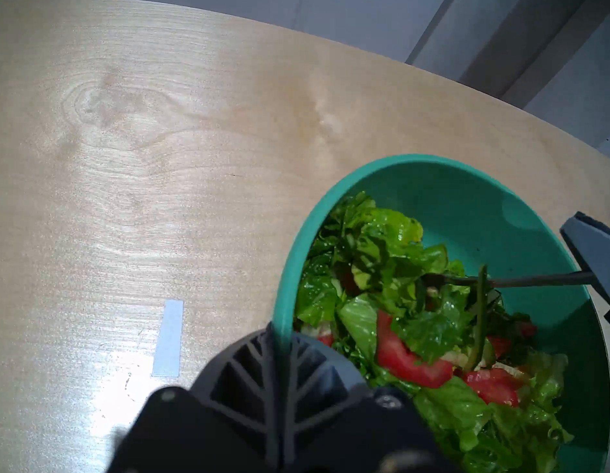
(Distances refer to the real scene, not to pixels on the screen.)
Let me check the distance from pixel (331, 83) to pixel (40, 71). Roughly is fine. around 28 cm
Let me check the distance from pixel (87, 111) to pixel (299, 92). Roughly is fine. around 19 cm
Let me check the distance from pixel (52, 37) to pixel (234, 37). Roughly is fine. around 18 cm
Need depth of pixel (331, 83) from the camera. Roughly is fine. around 34 cm
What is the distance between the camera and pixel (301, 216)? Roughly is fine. around 24 cm
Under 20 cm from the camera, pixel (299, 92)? no
